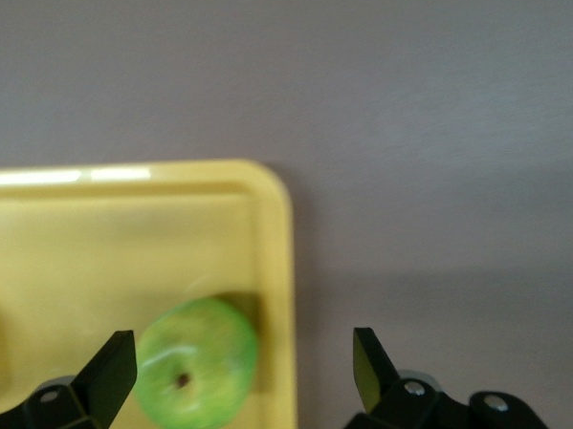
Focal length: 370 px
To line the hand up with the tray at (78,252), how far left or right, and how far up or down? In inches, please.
Left 5.4in; up 0.2in.
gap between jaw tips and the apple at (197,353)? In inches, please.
2.8in.
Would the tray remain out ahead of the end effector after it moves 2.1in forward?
Yes.
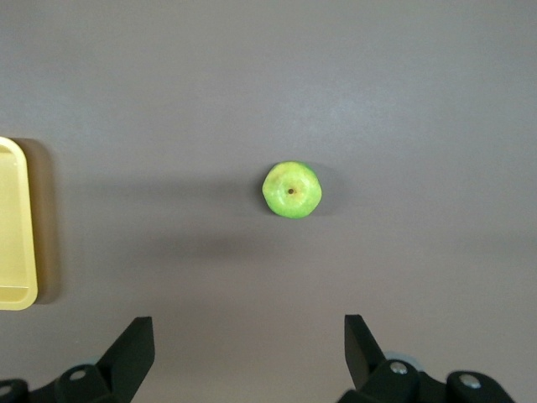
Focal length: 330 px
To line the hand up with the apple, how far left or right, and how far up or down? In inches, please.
Right 1.6in; up 2.0in.
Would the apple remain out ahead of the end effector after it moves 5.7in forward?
Yes.
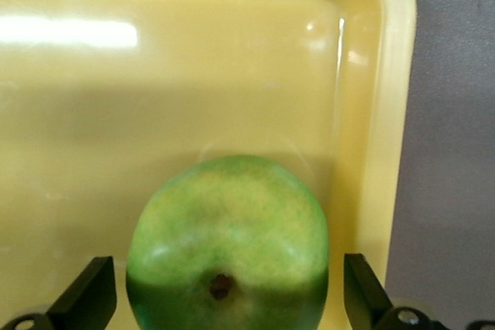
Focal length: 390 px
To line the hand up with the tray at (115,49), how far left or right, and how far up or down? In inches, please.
Left 2.2in; up 3.6in.
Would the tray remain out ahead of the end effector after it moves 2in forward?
No.
